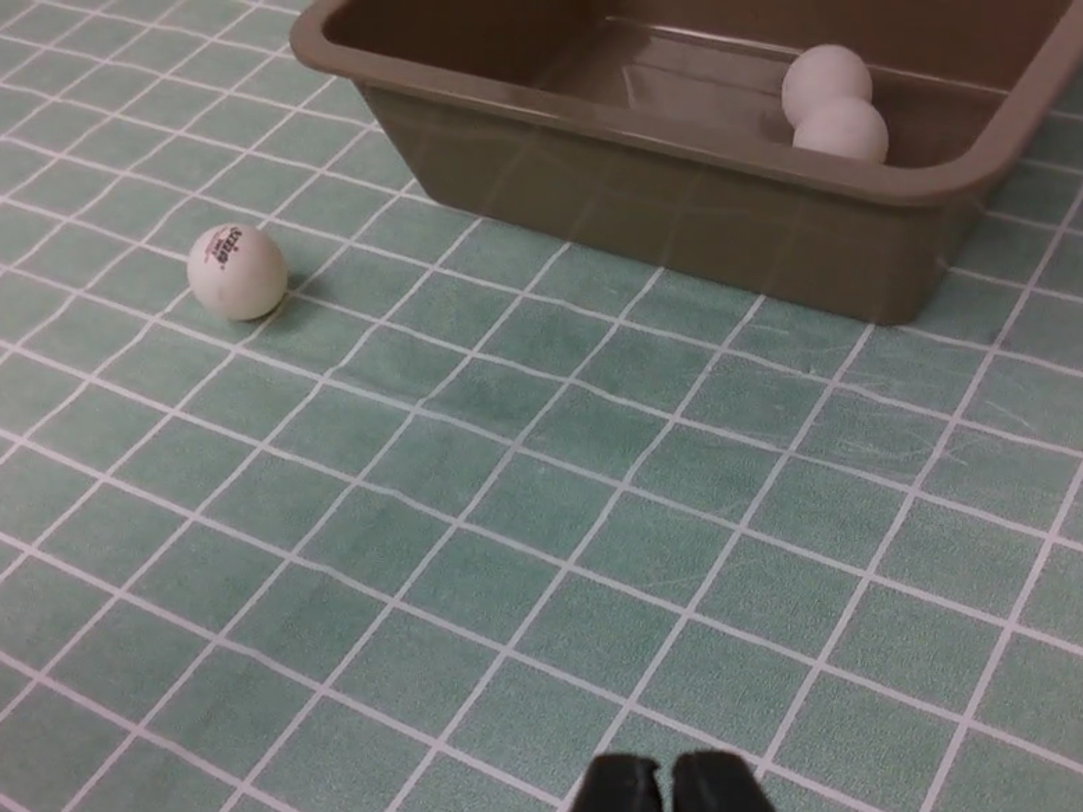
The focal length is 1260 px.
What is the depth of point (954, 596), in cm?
42.1
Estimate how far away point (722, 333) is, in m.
0.519
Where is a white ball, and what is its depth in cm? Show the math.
Location: (233, 258)
Endpoints: (225, 224), (249, 320)
Apparent size = sqrt((249 - 225)**2 + (320 - 224)**2) = 99 px
Actual size ~ 4.2 cm
Distance from the camera = focal length * actual size / apparent size = 1260 * 4.2 / 99 = 53.5 cm
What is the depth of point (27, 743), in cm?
43.6
